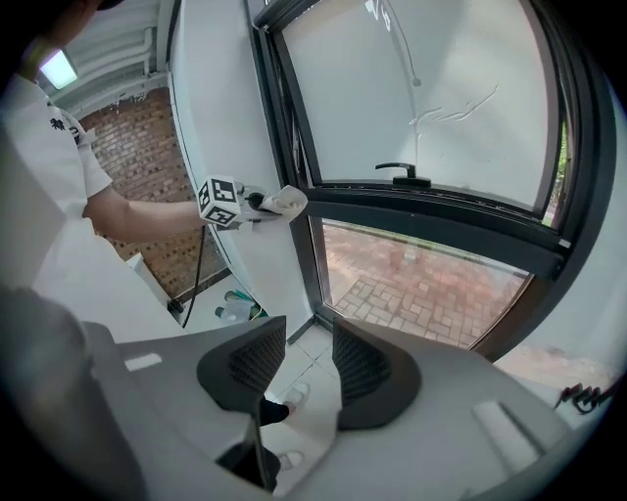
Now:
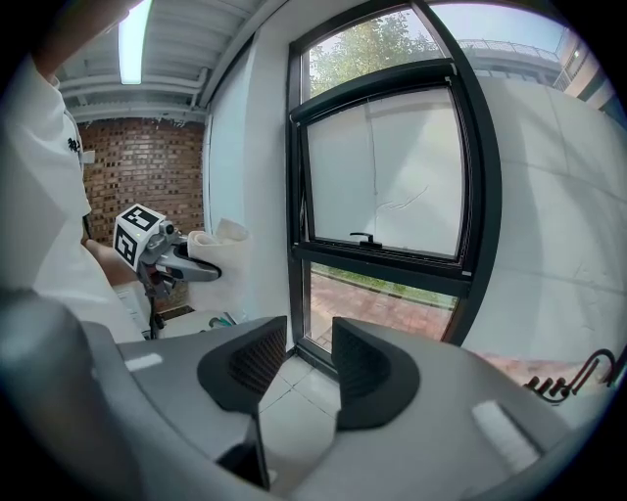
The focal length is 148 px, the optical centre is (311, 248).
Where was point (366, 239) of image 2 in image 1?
[404, 173]
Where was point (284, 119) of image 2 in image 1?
[246, 29]
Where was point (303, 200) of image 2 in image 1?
[294, 128]
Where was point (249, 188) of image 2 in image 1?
[207, 127]
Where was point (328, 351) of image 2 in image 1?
[352, 320]
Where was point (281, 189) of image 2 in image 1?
[259, 119]
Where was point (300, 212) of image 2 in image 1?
[292, 147]
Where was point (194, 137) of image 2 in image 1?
[160, 104]
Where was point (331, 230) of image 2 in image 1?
[345, 167]
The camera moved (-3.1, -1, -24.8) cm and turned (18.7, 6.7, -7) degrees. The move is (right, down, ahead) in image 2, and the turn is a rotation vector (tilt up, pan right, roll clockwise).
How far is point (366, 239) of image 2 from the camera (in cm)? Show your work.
Same point in image 1: (404, 173)
Lens distortion: too large to triangulate
Depth ≈ 68.1 cm
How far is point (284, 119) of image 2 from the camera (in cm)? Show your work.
Same point in image 1: (246, 29)
Lens distortion: too large to triangulate
Depth ≈ 69.9 cm
